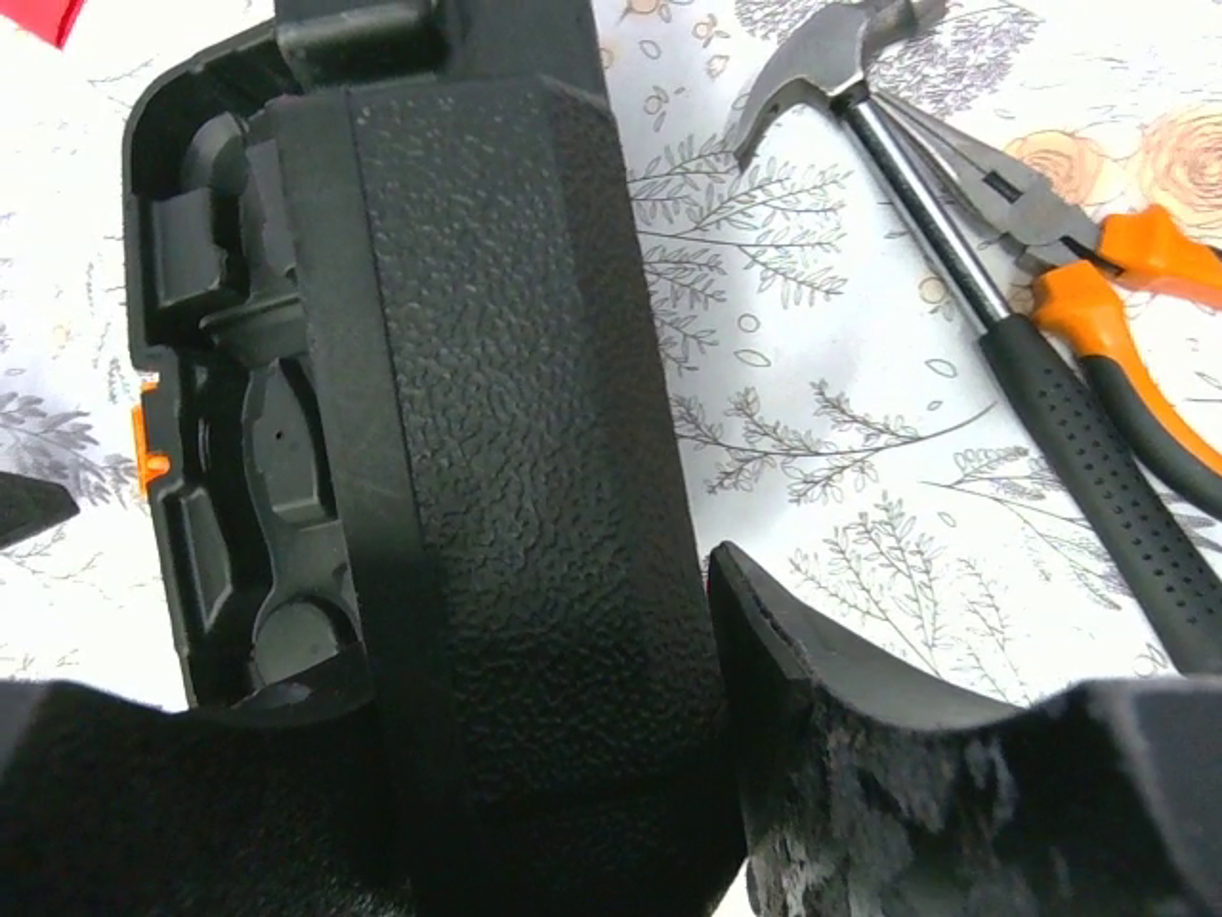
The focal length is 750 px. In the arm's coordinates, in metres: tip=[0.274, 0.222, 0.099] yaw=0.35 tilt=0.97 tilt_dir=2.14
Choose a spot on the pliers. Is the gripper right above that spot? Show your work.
Pliers: pixel (1075, 256)
Spot straight below the gripper: (614, 560)
Gap right in the picture: about 0.104 m
Gap up in the picture: about 0.078 m
Picture right, in the arm's axes = (cos(yaw), sin(yaw)) = (cos(0.35), sin(0.35)) = (0.939, 0.343)
Picture up, in the arm's axes = (-sin(yaw), cos(yaw)) = (-0.343, 0.939)
Move = gap right * picture right + gap up * picture up = 0.104 * (0.939, 0.343) + 0.078 * (-0.343, 0.939) = (0.071, 0.109) m
New position = tip + move = (0.274, 0.222) + (0.071, 0.109) = (0.345, 0.331) m
Length of the move = sqrt(0.071^2 + 0.109^2) = 0.130 m
Lined up (within 0.02 m)? 0.130 >= 0.02, so no
